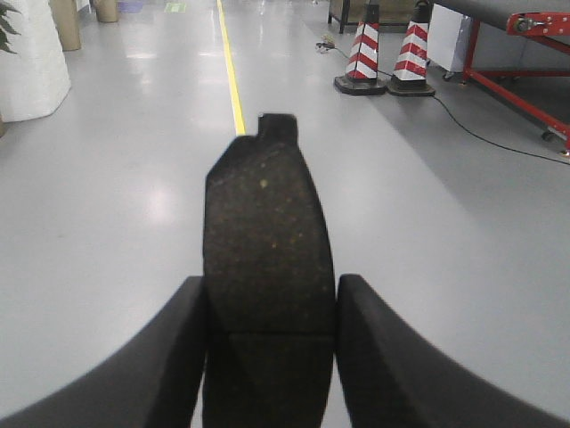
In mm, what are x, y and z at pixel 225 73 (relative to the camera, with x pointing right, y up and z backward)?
(-403, 1020, -3691)

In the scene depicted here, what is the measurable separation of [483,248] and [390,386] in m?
1.931

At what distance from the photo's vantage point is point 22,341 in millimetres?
1334

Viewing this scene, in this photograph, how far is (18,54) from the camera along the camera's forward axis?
253.7cm

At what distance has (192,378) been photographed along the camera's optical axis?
0.094 meters

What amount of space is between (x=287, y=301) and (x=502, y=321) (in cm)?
160.2

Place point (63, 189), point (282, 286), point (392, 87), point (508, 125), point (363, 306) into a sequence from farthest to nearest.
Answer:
point (392, 87) → point (508, 125) → point (63, 189) → point (282, 286) → point (363, 306)

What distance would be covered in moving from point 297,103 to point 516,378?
2.276 meters

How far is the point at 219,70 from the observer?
3.737 m

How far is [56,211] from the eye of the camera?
1.913 metres

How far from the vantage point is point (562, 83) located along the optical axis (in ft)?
11.945

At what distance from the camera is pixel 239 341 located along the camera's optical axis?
0.390 feet

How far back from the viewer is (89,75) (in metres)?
3.550

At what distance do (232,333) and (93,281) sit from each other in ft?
5.205

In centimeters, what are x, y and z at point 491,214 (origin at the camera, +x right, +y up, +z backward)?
(99.6, -8.9, -202.1)

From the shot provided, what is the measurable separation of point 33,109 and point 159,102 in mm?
776

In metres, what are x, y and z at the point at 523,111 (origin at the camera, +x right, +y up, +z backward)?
(1.776, 0.592, -3.142)

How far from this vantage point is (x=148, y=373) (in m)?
0.072

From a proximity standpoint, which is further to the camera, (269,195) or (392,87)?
(392,87)

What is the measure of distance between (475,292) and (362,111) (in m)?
1.747

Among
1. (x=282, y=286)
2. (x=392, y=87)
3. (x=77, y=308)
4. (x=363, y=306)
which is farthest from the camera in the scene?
(x=392, y=87)

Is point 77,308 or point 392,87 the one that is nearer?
point 77,308
